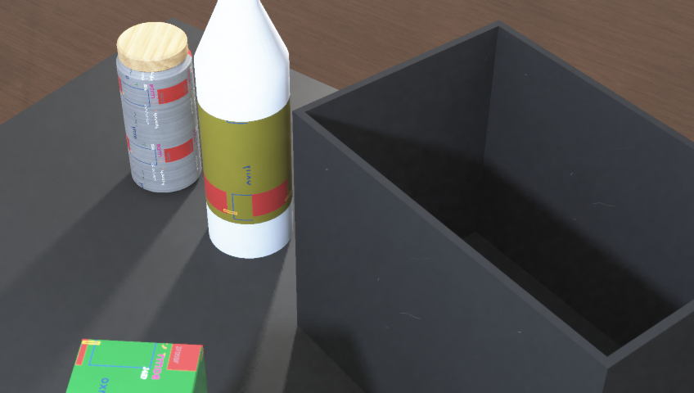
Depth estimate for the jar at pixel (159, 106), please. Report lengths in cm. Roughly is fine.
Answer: 103
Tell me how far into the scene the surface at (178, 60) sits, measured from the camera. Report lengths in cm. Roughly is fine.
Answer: 102
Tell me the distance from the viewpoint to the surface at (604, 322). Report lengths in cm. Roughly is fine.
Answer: 97
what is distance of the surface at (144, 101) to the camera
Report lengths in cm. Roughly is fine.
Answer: 103
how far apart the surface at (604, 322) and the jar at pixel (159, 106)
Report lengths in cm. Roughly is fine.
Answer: 42
